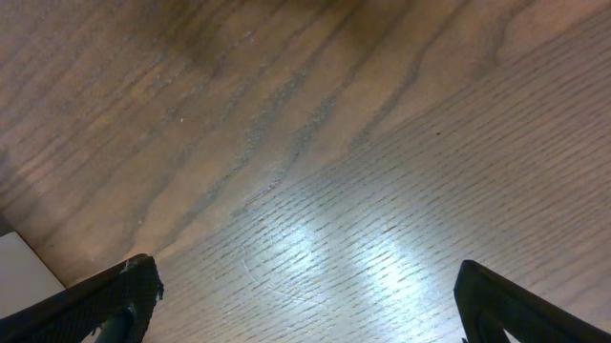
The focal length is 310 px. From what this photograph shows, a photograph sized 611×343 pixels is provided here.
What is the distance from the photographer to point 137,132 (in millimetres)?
165

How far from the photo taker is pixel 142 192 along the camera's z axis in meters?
0.176

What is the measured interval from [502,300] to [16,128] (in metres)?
0.230

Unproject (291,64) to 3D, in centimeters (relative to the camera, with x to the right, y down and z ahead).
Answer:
(-0.5, -5.1, 14.9)

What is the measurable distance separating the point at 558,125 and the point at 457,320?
130 millimetres

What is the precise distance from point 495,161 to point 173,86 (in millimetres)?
170

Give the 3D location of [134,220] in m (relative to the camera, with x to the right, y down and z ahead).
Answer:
(-0.100, 0.030, 0.183)

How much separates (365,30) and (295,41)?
0.107 feet

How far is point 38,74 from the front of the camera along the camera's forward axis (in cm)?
15.7

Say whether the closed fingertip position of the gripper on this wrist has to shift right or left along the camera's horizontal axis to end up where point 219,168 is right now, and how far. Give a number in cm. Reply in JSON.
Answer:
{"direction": "left", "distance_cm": 4.5}

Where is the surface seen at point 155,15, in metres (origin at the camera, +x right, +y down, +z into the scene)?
(-0.070, -0.073, 0.145)

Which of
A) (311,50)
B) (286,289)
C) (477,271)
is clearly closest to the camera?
(477,271)

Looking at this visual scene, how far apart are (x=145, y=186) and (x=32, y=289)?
0.098 meters

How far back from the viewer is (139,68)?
15.3cm

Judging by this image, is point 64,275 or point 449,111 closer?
point 449,111

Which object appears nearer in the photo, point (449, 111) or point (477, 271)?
point (477, 271)

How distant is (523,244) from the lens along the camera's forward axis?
6.94 inches

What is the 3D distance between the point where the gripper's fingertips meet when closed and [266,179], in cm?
8.3

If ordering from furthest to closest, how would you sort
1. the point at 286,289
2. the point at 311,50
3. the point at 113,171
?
the point at 286,289, the point at 113,171, the point at 311,50

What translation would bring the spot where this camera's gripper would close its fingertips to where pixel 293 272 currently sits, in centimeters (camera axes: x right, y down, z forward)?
(-0.5, 2.8, 9.5)

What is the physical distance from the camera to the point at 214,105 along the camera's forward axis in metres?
0.158

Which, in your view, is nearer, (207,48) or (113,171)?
(207,48)

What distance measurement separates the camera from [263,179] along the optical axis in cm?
17.0

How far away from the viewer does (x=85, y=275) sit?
19.9 centimetres

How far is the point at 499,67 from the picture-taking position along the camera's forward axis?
0.477ft

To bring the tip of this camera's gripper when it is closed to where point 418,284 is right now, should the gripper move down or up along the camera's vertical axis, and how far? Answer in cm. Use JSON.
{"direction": "down", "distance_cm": 3.5}

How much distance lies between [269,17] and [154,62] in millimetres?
61
